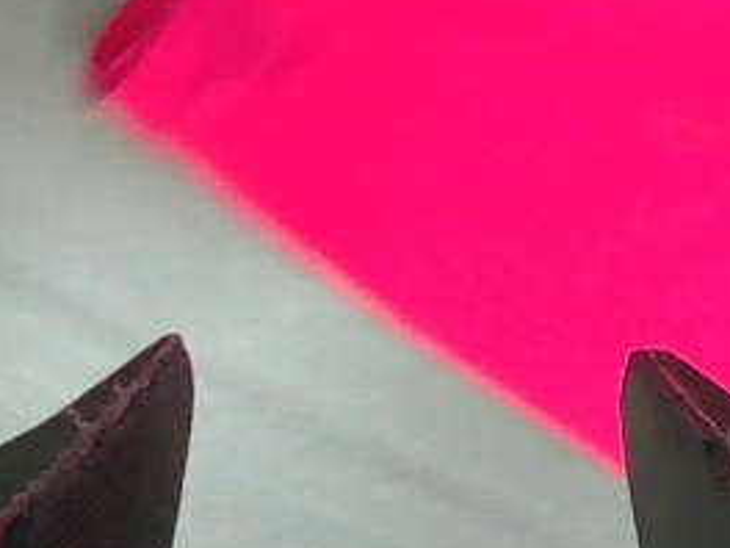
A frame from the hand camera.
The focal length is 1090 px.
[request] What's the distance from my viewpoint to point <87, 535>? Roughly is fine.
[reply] 103 millimetres
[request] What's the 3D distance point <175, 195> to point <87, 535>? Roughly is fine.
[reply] 125 millimetres
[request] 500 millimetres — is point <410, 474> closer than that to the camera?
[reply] Yep
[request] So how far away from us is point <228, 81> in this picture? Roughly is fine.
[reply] 213 millimetres
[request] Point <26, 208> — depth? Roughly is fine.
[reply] 213 millimetres
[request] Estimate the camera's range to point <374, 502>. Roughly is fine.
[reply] 267 millimetres
